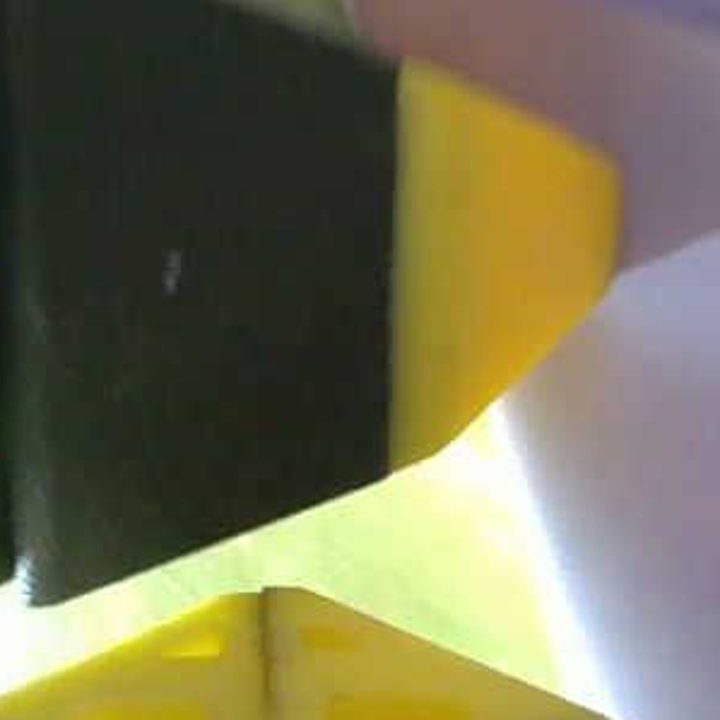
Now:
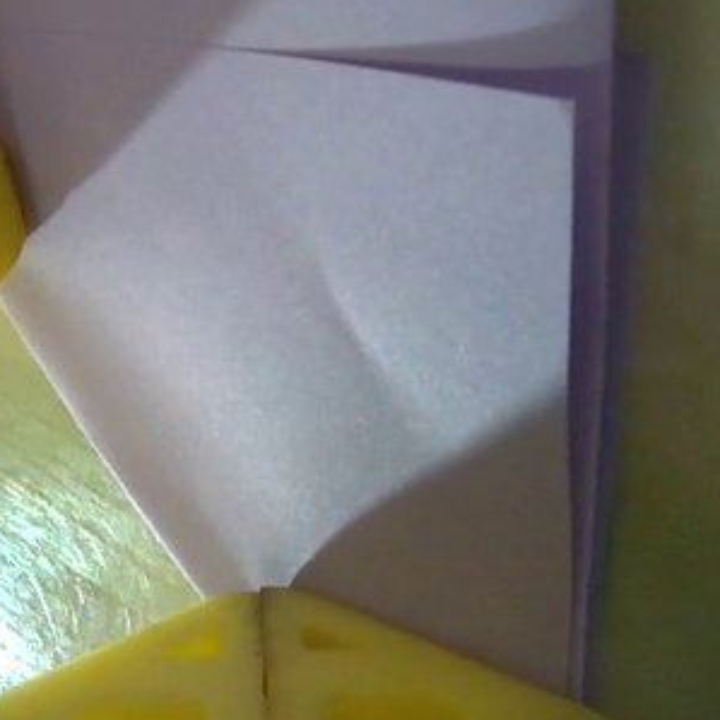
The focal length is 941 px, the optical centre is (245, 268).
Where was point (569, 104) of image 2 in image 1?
out of view
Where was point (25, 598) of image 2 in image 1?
hidden
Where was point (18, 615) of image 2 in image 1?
hidden
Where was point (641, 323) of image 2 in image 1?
out of view
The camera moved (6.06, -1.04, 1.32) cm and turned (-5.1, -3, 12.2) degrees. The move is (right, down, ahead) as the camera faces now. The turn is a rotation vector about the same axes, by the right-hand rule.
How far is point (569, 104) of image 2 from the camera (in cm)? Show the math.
Match in image 1: out of view, so can't triangulate
Depth ≈ 5.9 cm
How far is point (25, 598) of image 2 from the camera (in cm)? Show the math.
Match in image 1: hidden, so can't triangulate
Depth ≈ 12.9 cm
